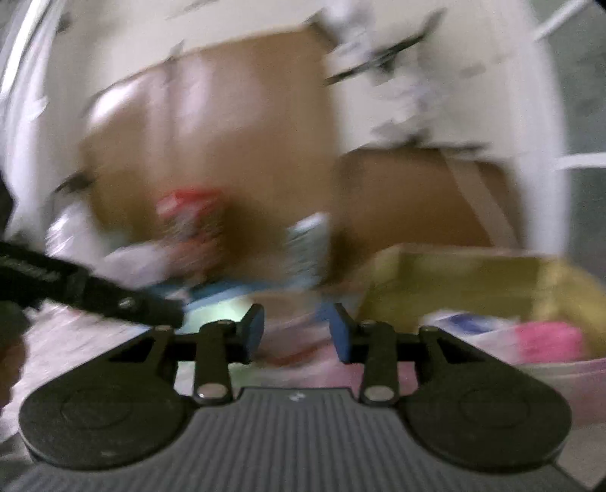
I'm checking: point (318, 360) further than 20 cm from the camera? Yes
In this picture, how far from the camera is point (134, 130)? 60.3 cm
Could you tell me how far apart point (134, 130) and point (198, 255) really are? 41.2 cm
